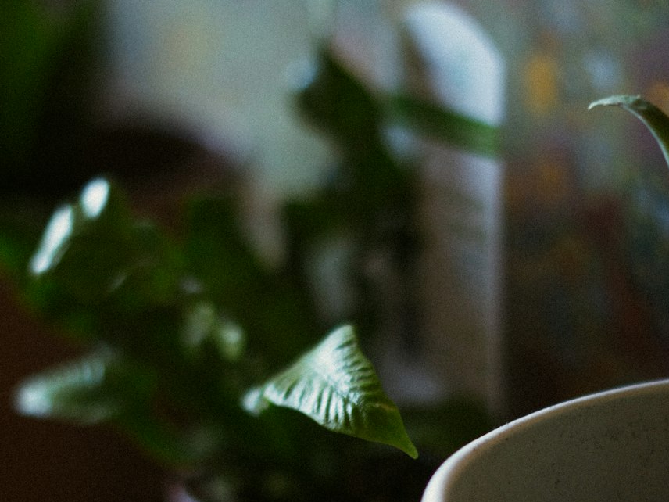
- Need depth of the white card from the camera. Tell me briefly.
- 0.595 m, roughly.
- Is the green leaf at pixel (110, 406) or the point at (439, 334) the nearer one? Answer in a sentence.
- The closer one is the green leaf at pixel (110, 406).
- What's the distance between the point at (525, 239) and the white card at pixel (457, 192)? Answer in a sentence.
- I'd say 0.024 m.
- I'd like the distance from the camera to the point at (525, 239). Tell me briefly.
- 0.595 m.
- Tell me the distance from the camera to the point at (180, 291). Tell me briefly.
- 0.521 m, roughly.
